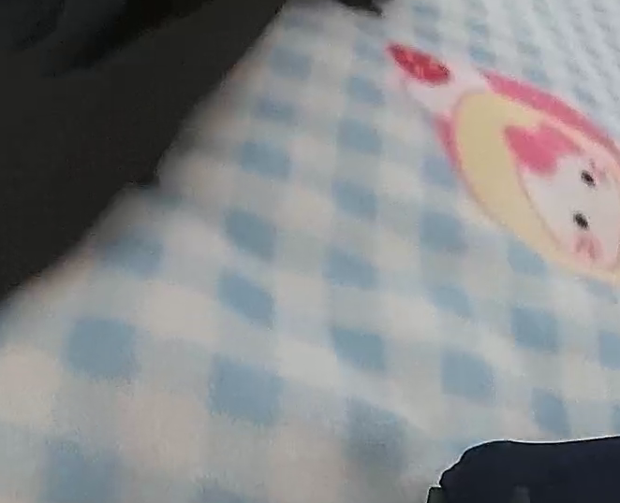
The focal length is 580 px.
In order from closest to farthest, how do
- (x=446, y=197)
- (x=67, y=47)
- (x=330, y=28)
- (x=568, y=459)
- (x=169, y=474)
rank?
1. (x=169, y=474)
2. (x=568, y=459)
3. (x=67, y=47)
4. (x=446, y=197)
5. (x=330, y=28)

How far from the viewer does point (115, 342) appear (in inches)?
4.45

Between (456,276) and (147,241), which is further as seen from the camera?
(456,276)

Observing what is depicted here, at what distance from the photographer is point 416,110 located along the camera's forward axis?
0.709 ft

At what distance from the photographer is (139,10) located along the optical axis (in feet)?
0.551

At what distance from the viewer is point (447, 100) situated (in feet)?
0.748

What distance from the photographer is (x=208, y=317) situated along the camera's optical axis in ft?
0.413

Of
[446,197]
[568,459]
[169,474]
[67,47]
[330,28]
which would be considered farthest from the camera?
[330,28]

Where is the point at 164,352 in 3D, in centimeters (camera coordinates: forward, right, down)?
(11.5, -3.0, 1.9)

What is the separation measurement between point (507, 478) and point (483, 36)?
9.63 inches

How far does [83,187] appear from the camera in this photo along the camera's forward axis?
12.9 cm

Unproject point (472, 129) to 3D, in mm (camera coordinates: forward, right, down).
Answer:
(221, 62, -50)

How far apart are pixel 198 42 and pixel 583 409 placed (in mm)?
159

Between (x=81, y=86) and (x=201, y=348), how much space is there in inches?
3.11

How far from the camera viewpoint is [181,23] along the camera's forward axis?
0.167 meters

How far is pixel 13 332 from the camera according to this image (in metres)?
0.107

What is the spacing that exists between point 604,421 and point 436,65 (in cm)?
16.9

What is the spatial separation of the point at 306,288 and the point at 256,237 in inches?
0.81

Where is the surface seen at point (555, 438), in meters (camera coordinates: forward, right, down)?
(0.141, 0.066, 0.051)

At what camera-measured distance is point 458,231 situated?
18.2cm

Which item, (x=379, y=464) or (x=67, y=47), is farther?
(x=67, y=47)

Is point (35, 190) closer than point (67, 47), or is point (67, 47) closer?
point (35, 190)
